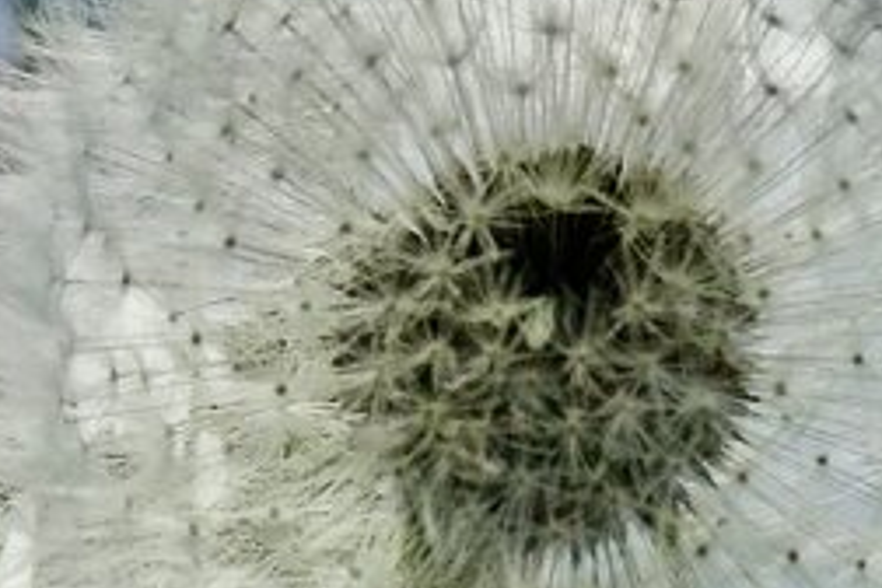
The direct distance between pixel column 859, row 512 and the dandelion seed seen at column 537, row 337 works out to 1.7 centimeters.
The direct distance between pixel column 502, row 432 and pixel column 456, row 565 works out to 0.6 centimeters.
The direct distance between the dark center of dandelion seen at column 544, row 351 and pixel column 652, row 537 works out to 1.0 centimeters.
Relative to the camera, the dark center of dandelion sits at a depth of 21.5 centimeters.
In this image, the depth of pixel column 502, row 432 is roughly 21.5 centimeters.
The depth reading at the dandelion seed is 21.3 centimeters.
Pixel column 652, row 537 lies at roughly 21.9 centimeters from the camera.
